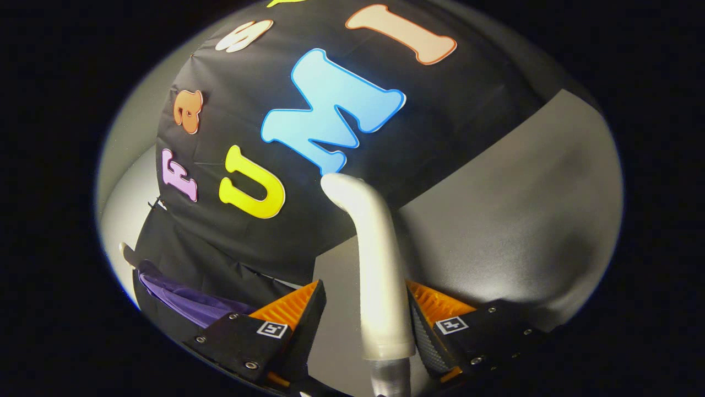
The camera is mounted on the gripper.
**Question:** The spot at 305,215 and the spot at 462,119: which one is nearer to the camera?
**Answer:** spot at 462,119

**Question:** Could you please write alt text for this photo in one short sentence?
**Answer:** A gripper with orange fingers holds a pale, curved-tipped object in front of colourful letters on a black surface.

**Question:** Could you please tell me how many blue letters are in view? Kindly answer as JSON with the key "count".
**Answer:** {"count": 1}

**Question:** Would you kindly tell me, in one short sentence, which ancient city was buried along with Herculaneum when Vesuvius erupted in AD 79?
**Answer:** Pompeii was buried along with Herculaneum by that eruption.

**Question:** What distance separates the black cloth wall located at 468,104 from the camera, in centimetres? Digits only.
**Answer:** 34.2

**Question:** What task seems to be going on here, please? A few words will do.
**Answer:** Holding or moving a pale, curved-tipped object

**Question:** Need the farther of the spot at 348,246 and the spot at 308,129 from the camera.
**Answer:** spot at 308,129

